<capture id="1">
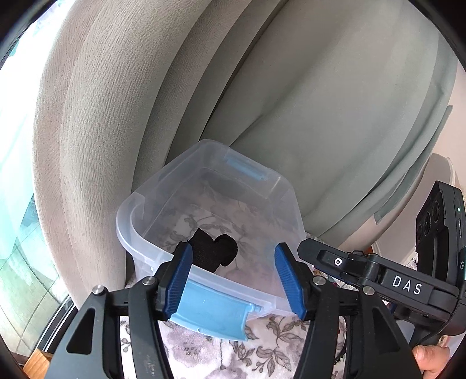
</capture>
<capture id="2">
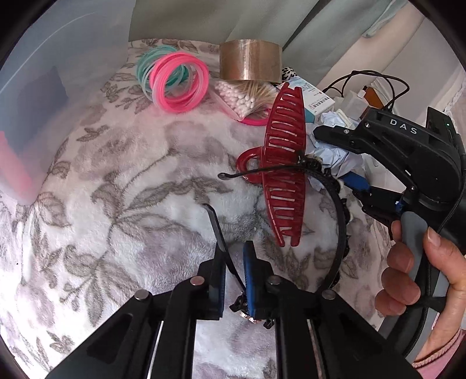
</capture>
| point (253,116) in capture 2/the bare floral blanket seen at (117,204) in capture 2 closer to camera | bare floral blanket seen at (117,204) in capture 2 |
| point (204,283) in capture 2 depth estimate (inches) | 3.0 |
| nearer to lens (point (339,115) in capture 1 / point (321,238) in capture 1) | point (339,115) in capture 1 |
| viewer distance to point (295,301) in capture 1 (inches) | 2.7 |
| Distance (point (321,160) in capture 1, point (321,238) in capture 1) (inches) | 10.2 |
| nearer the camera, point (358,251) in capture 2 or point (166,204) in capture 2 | point (166,204) in capture 2 |
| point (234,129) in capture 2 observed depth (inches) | 7.1 |
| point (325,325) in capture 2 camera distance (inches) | 1.9 |
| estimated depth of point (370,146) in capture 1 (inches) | 12.3 |
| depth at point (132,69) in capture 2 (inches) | 7.1 |
